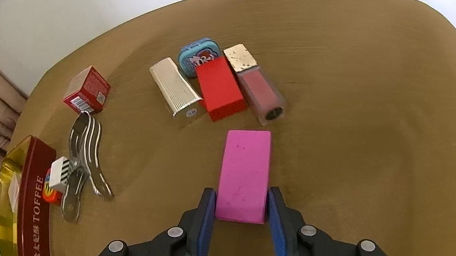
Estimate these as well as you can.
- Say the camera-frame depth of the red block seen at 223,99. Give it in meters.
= 0.170
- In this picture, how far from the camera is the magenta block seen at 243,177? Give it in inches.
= 5.0
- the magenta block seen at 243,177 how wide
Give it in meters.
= 0.031
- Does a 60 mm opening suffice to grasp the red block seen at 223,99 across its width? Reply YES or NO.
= YES
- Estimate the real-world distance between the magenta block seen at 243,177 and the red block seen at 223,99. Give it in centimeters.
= 7.5
